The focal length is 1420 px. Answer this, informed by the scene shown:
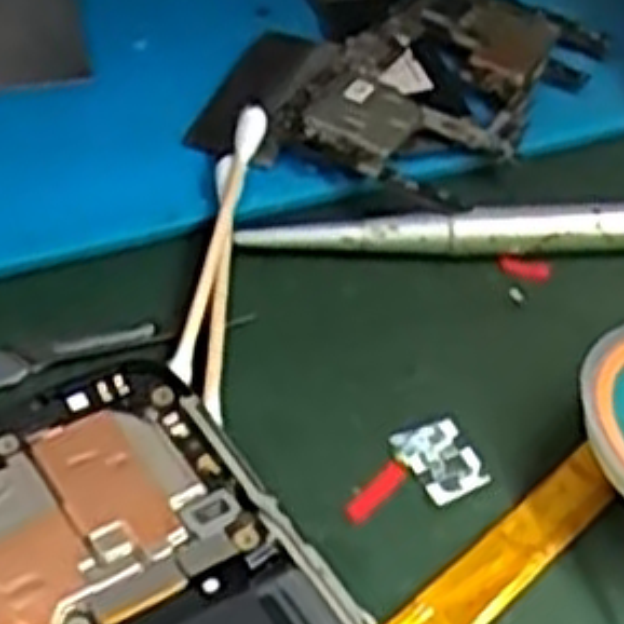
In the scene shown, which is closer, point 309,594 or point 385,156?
point 309,594

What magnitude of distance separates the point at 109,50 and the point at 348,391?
105mm

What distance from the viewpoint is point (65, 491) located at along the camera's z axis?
21.3cm

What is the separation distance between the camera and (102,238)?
267 millimetres

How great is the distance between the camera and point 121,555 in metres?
0.206

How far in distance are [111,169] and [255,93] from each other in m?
0.033

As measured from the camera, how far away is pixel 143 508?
21.1 centimetres

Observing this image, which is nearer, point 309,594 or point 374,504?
point 309,594

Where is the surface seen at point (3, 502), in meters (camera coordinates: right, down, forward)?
(-0.045, 0.028, 0.213)

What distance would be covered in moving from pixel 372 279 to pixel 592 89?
0.234 feet

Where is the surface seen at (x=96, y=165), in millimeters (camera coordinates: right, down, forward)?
(-40, -28, 275)

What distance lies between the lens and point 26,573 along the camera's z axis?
20.3 centimetres

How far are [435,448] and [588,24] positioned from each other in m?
0.121

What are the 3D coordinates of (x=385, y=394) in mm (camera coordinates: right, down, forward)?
(12, 14, 240)

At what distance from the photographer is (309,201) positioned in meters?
0.273

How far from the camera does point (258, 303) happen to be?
255 millimetres

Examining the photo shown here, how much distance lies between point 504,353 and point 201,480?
0.063 meters

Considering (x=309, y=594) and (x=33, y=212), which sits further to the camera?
(x=33, y=212)

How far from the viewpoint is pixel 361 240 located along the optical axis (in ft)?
0.853

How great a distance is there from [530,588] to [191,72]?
0.451 ft

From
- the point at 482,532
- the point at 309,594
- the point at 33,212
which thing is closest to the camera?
the point at 309,594

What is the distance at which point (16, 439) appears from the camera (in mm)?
220

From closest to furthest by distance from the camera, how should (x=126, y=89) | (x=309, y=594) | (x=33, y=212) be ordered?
(x=309, y=594), (x=33, y=212), (x=126, y=89)
